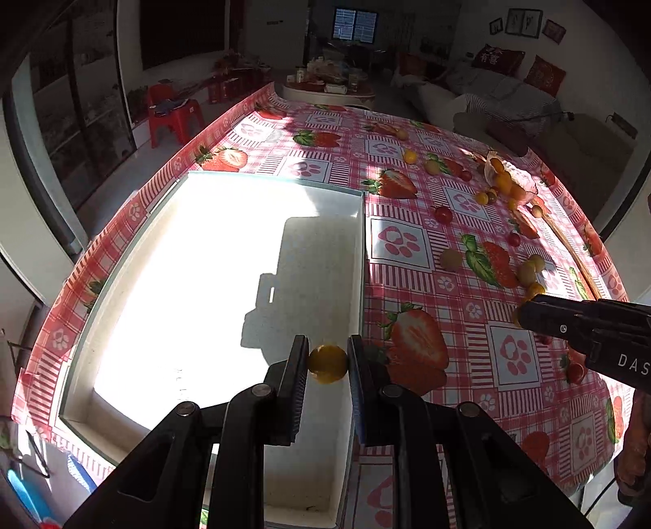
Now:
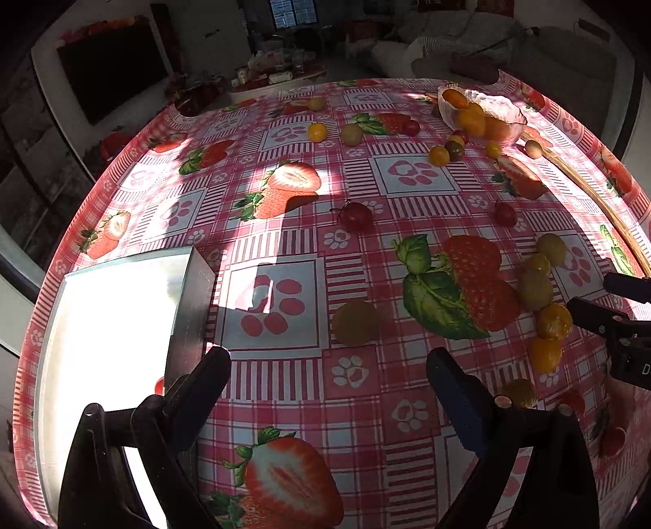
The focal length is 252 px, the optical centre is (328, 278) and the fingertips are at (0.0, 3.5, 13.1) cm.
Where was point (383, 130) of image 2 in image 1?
[448, 170]
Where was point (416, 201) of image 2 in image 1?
[469, 218]
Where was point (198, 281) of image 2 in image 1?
[362, 214]
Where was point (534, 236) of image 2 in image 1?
[527, 255]
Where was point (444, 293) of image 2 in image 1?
[484, 263]
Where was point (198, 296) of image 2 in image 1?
[361, 224]
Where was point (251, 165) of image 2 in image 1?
[364, 160]
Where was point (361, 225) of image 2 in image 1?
[446, 221]
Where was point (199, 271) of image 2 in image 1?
[363, 209]
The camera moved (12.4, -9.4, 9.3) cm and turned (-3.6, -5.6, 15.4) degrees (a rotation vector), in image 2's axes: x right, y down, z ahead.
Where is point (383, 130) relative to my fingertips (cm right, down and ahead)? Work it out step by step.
Match in image 1: (448, 170)
Lens distortion: too large to triangulate
Depth by eye ≈ 26.4 cm
Right of the camera ≈ 6.8 cm
Down from the camera ≈ -18.2 cm
Offset = (right, down, depth) − fingertips = (6.8, -18.2, 26.4) − (0.0, 3.5, 13.1) = (6.8, -21.7, 13.3) cm
Between the fingers? no
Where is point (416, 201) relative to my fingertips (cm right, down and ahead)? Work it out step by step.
Match in image 1: (469, 218)
Lens distortion: too large to triangulate
Depth by eye ≈ 18.9 cm
Right of the camera ≈ 7.2 cm
Down from the camera ≈ -6.3 cm
Offset = (right, down, depth) − fingertips = (7.2, -6.3, 18.9) − (0.0, 3.5, 13.1) = (7.2, -9.8, 5.8) cm
Between the fingers? no
